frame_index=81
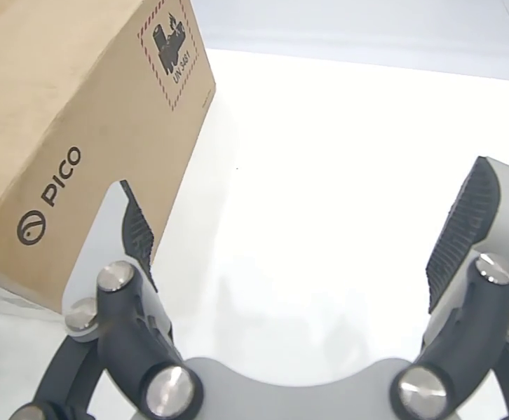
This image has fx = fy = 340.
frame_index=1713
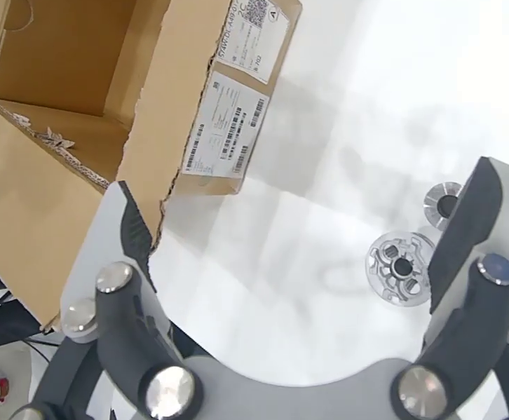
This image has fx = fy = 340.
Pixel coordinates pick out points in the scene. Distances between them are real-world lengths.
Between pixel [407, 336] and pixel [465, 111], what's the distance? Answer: Straight-line distance, pixel [407, 336] to pixel [465, 111]: 21.4 centimetres.
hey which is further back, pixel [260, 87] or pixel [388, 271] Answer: Between pixel [260, 87] and pixel [388, 271], the more distant from the lens is pixel [260, 87].
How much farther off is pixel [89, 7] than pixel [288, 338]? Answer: Relative to pixel [288, 338], pixel [89, 7] is further back by 7.3 centimetres.
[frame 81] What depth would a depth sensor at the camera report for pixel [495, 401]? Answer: Relative to the camera, pixel [495, 401] sits at a depth of 24.5 centimetres.
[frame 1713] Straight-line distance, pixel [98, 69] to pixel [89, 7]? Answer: The Euclidean distance from pixel [98, 69] to pixel [89, 7] measures 9.0 centimetres.
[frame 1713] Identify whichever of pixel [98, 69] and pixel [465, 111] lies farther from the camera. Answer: Between pixel [98, 69] and pixel [465, 111], the greater distance from the camera belongs to pixel [98, 69].
